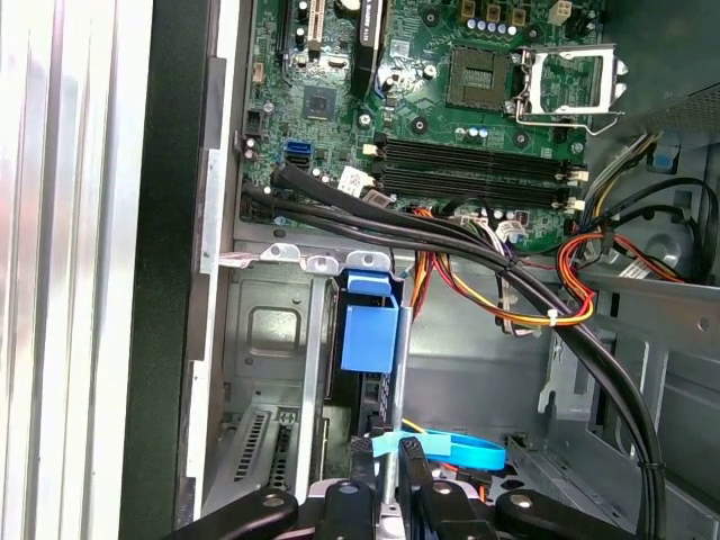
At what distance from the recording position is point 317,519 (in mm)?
101

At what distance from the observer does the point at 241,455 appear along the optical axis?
0.251 meters

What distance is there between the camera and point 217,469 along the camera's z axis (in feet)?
0.771

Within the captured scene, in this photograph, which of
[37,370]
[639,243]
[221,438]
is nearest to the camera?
[221,438]

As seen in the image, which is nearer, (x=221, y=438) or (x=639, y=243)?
(x=221, y=438)

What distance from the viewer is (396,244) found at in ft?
0.818

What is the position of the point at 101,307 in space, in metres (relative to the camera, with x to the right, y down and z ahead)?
(-0.187, 0.024, 0.319)

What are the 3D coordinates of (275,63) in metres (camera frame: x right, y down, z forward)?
(-0.058, -0.144, 0.301)

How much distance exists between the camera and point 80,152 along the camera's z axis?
311 mm

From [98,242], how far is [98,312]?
5.0cm

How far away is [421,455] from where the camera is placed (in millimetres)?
136

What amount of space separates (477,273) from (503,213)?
0.171ft

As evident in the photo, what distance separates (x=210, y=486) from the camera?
21.6cm

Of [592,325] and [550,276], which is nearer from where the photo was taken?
[592,325]

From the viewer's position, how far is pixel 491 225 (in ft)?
1.002

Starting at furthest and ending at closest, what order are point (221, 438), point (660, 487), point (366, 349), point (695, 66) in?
point (221, 438) → point (695, 66) → point (660, 487) → point (366, 349)

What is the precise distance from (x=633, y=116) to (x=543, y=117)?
57mm

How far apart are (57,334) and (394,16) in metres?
0.330

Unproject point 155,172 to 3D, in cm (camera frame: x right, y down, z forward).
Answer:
(-6.9, -3.5, 15.0)

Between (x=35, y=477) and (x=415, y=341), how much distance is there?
0.983 ft

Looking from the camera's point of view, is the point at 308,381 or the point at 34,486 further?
the point at 34,486

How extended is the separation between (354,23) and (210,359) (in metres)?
0.253

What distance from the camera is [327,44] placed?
30.4 centimetres
